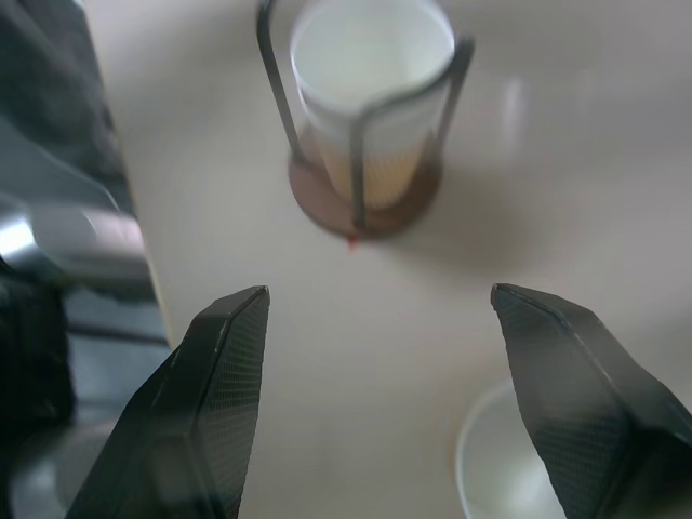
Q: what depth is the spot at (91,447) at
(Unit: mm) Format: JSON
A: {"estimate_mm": 367}
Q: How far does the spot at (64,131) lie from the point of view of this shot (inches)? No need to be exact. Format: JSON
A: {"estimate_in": 38}
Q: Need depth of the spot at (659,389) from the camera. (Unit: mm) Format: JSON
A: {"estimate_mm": 61}
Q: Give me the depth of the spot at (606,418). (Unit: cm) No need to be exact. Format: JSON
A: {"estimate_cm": 6}
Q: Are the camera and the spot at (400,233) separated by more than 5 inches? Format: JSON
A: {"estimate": true}
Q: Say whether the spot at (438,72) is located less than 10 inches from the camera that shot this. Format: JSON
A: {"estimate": true}
